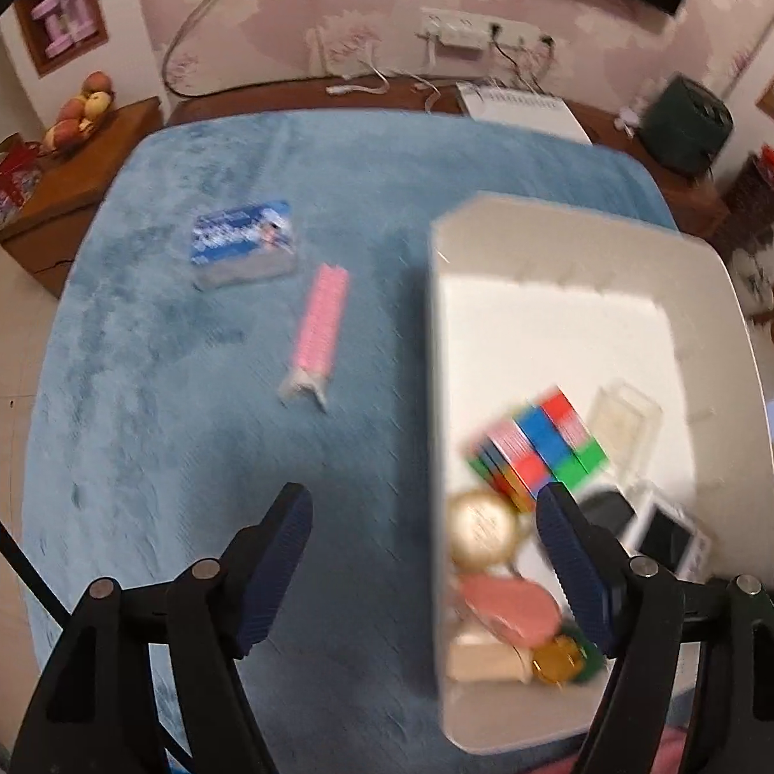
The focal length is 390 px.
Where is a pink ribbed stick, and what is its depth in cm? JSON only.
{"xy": [322, 332], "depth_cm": 25.3}
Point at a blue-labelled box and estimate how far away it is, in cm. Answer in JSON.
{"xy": [244, 243], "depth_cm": 25.5}
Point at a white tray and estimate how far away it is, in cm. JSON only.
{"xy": [547, 267], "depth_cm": 28.6}
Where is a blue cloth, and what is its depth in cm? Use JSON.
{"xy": [177, 408], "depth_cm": 24.5}
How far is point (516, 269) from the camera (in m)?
0.29
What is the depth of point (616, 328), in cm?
30.3
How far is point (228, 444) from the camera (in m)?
0.24
